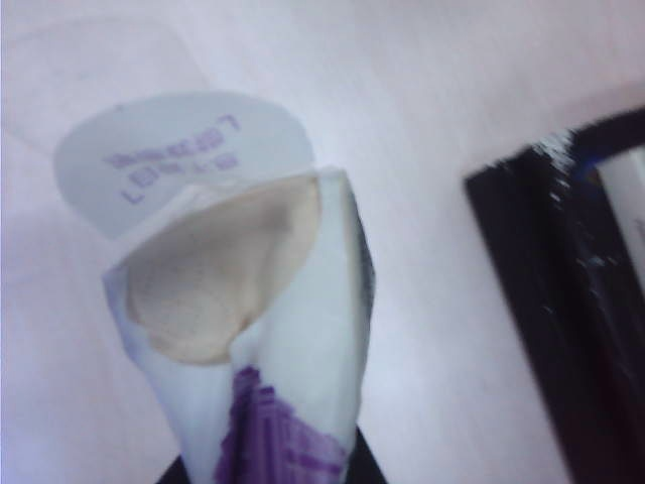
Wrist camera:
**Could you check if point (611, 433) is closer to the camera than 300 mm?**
Yep

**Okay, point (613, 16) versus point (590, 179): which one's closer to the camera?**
point (590, 179)

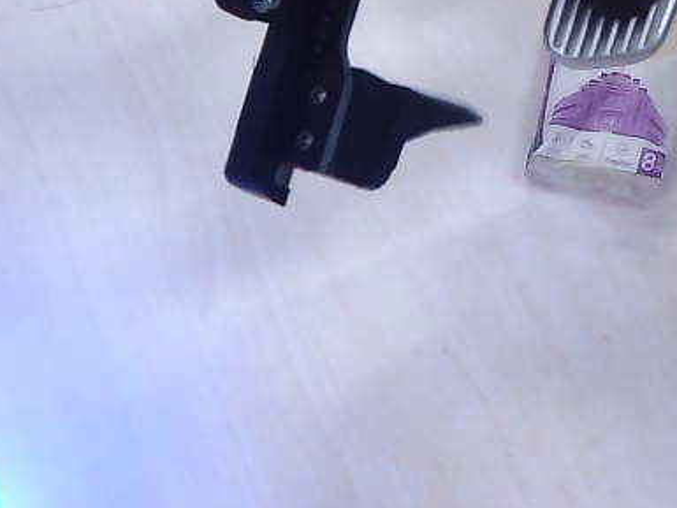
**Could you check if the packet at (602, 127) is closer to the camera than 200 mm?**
Nope

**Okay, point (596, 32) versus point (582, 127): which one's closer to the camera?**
point (596, 32)

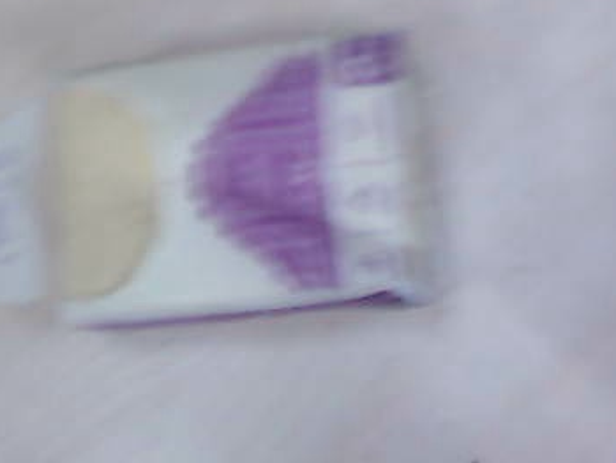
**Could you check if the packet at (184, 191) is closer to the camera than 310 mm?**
Yep

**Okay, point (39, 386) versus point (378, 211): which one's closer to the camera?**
point (378, 211)

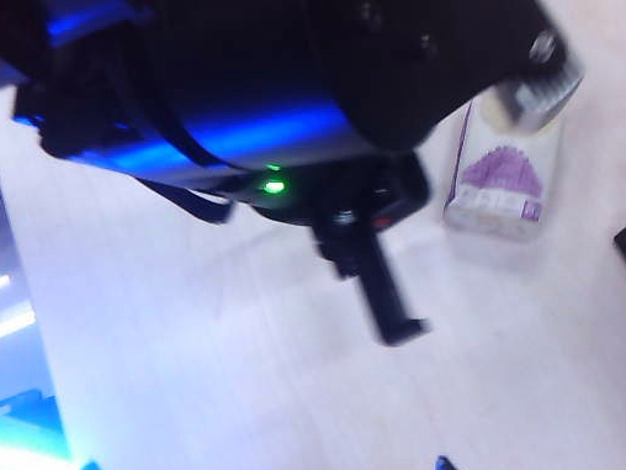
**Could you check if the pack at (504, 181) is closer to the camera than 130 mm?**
Nope

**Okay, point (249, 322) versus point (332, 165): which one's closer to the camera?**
point (332, 165)

